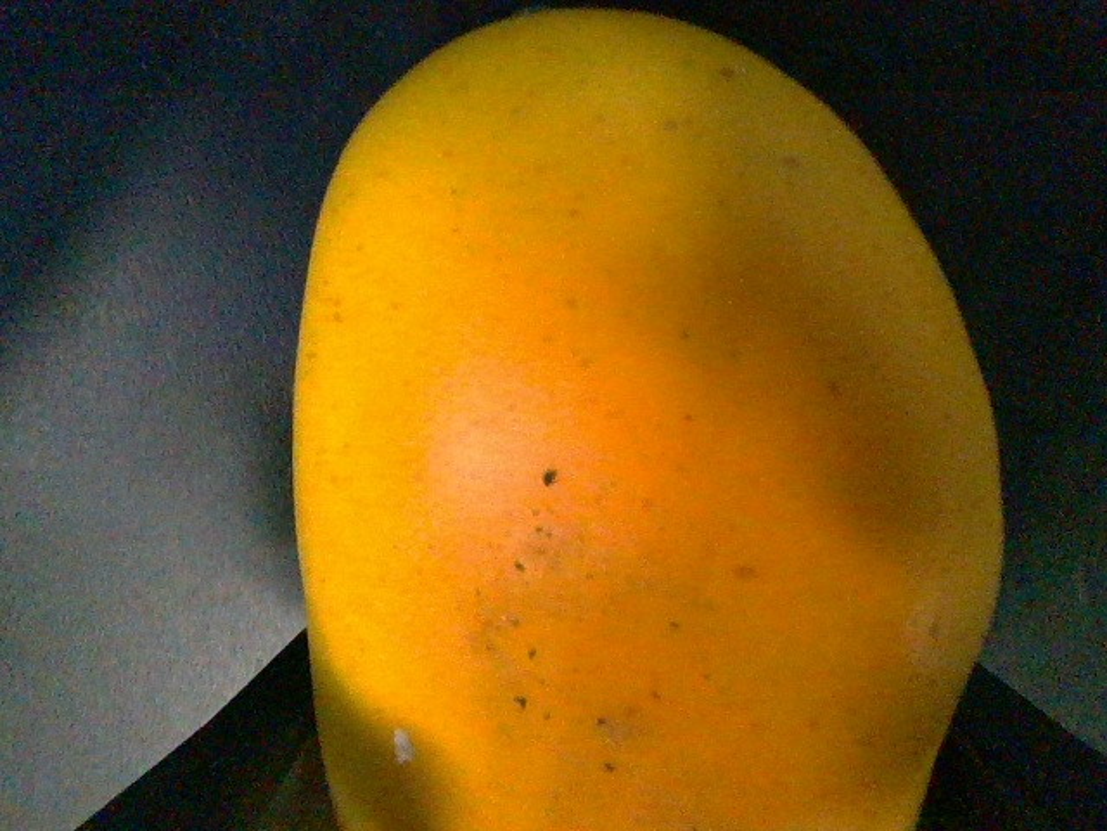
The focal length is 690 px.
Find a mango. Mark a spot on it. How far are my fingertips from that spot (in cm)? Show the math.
Where the fingertips would meet: at (608, 578), depth ≈ 10.0 cm
Mango: at (640, 450), depth ≈ 5.5 cm
Forward = object depth − fingertip depth = 5.5 − 10.0 = -4.5 cm
Right of the fingertips ≈ -0.1 cm
Down from the fingertips ≈ -2.0 cm
Straight-line distance = √(forward² + right² + down²) = √((-4.5)² + (-0.1)² + (-2.0)²) = 4.9 cm
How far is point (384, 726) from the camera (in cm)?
6.2
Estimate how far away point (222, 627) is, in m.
0.103
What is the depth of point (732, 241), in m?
0.055
